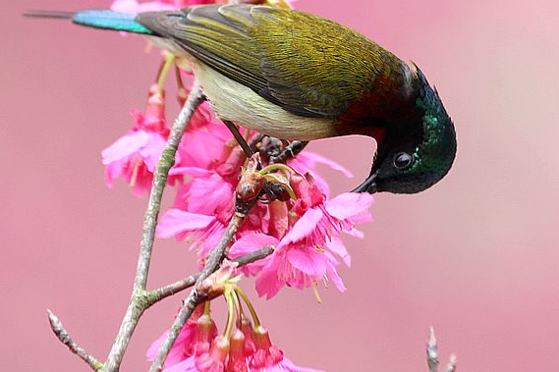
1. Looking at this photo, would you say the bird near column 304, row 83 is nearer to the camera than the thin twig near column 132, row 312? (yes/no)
No.
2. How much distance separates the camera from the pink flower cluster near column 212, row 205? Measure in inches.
12.5 in.
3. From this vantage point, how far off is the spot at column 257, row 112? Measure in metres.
0.358 m.
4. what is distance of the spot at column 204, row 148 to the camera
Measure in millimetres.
339 mm.
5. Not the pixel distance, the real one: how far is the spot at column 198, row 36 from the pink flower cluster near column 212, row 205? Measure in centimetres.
6.1 cm.
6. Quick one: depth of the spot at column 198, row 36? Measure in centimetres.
36.7 cm.
